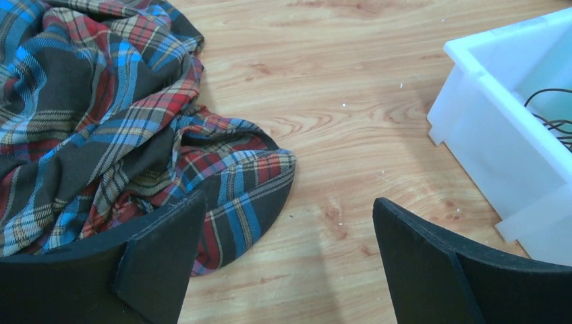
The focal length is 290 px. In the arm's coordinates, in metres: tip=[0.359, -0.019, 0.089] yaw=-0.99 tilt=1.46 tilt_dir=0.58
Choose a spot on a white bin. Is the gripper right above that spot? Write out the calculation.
White bin: pixel (513, 59)
Spot straight below the gripper: (297, 248)
Offset right in the picture ≈ 0.175 m
Offset up in the picture ≈ 0.133 m
Picture right, in the arm's axes = (cos(yaw), sin(yaw)) = (cos(-0.99), sin(-0.99)) = (0.549, -0.836)
Picture up, in the arm's axes = (-sin(yaw), cos(yaw)) = (0.836, 0.549)
Move = offset right × picture right + offset up × picture up = 0.175 × (0.549, -0.836) + 0.133 × (0.836, 0.549) = (0.207, -0.073) m
Target = tip + move = (0.359, -0.019) + (0.207, -0.073) = (0.566, -0.092) m
Distance to move = √(0.207² + (-0.073)²) = 0.219 m
Lined up (within 0.02 m)? 0.219 ≥ 0.02, so no
